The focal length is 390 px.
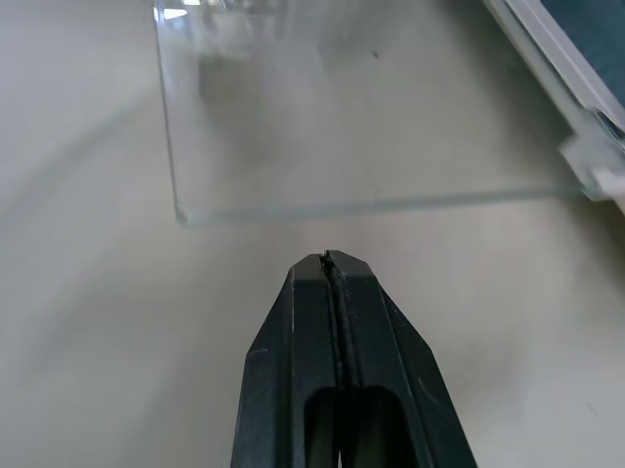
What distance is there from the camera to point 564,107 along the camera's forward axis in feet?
0.447

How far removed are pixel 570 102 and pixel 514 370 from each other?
0.094m

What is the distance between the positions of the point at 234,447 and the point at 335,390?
16mm

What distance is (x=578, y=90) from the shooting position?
13.1cm

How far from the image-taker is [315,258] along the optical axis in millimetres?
91

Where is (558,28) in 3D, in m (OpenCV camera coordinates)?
(0.093, -0.077, 0.142)

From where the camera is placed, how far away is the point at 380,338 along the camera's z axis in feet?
0.208

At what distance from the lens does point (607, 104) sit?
0.126m

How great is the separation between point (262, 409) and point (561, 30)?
0.547 feet

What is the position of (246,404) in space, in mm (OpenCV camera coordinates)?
(-9, 25, 57)

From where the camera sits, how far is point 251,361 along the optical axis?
0.063 meters

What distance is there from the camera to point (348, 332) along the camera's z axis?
65 mm

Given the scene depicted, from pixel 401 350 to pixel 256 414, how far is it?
25 mm

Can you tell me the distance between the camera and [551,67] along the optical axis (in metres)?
0.138

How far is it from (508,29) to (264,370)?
162mm

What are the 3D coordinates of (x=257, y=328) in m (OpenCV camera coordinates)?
(-0.011, 0.020, 0.082)

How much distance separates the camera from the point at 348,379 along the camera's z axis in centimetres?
6.0
